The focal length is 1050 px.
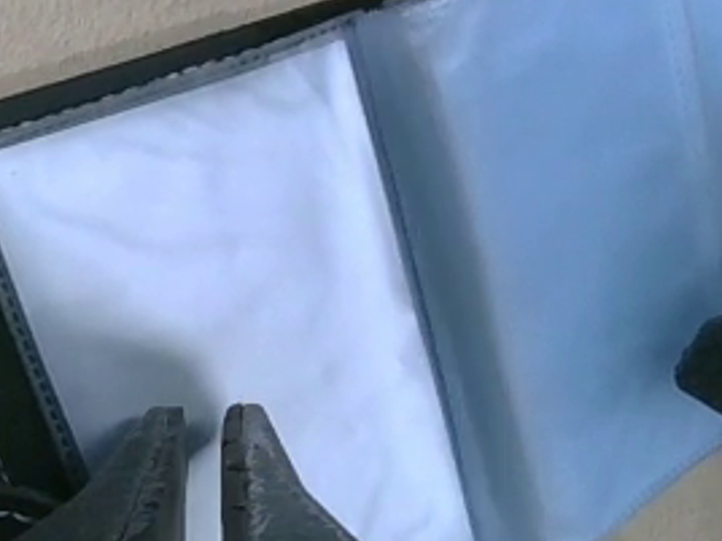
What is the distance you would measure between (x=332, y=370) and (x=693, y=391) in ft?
0.187

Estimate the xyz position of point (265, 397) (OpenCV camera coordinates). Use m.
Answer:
(-0.015, 0.019, 0.157)

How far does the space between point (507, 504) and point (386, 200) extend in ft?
0.184

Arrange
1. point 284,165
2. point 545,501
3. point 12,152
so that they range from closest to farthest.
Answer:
point 12,152, point 284,165, point 545,501

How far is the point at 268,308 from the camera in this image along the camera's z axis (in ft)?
0.511

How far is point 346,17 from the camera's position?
159mm

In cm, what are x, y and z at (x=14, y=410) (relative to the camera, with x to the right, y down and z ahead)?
(-4.7, 1.9, 13.8)

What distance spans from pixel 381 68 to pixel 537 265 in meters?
0.040

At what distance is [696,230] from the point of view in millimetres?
191

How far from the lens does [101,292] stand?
14.1cm

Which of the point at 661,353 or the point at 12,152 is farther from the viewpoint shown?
the point at 661,353

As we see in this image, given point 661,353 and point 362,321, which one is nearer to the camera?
point 362,321

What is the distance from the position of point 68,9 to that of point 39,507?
68mm

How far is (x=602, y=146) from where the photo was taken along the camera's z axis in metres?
0.175

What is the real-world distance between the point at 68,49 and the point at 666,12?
100mm

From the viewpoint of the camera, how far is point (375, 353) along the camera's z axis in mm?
167

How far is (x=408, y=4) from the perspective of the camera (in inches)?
6.17

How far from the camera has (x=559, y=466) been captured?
0.580 feet

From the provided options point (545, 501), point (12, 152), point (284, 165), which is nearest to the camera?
point (12, 152)

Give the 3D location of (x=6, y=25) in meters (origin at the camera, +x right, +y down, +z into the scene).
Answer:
(-0.047, -0.033, 0.136)

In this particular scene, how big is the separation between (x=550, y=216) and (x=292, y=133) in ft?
0.146

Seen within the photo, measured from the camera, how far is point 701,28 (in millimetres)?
190
